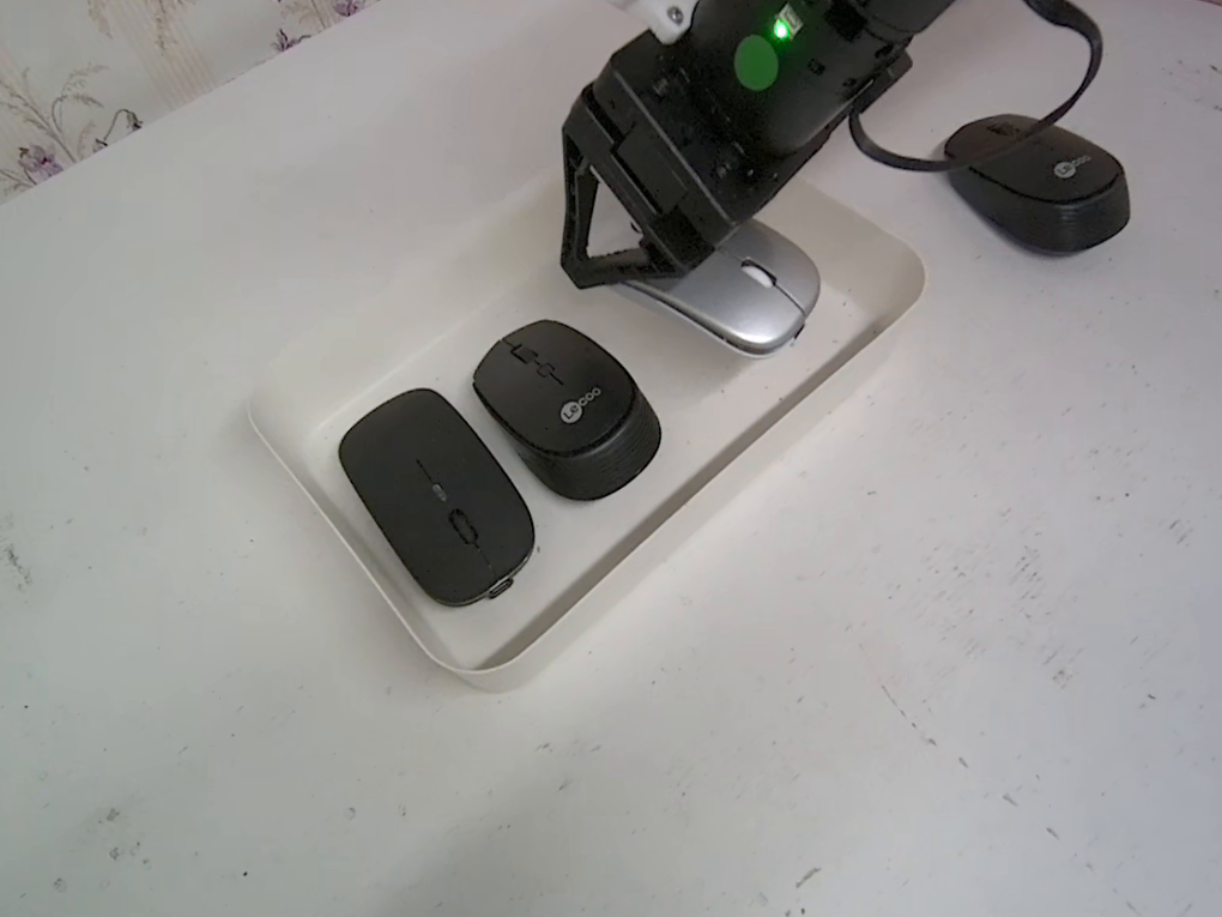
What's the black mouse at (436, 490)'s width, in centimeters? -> 5.7
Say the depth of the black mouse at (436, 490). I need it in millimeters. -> 344
